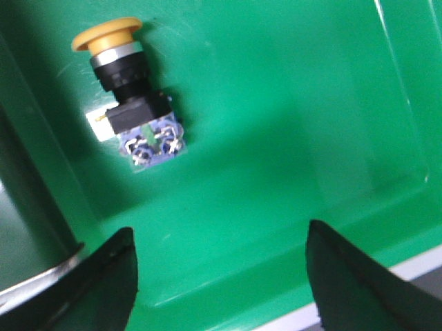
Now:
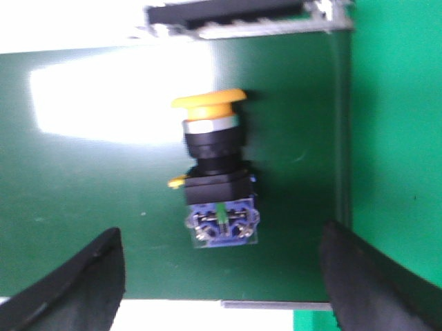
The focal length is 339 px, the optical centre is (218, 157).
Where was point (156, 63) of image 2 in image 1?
out of view
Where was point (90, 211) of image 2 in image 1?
out of view
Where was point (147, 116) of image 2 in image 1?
out of view
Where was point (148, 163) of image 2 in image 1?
out of view
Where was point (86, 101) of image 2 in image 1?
out of view
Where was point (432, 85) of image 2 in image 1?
out of view
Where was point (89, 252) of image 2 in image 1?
on the gripper
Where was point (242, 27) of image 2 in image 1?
out of view
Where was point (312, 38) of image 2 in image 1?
out of view
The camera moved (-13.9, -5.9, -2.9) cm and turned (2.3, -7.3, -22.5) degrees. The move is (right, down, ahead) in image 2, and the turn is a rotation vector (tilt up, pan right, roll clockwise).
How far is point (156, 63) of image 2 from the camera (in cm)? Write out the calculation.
Match in image 1: out of view, so can't triangulate
Estimated depth: about 18.6 cm
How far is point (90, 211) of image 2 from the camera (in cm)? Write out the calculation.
Match in image 1: out of view, so can't triangulate
Estimated depth: about 20.2 cm
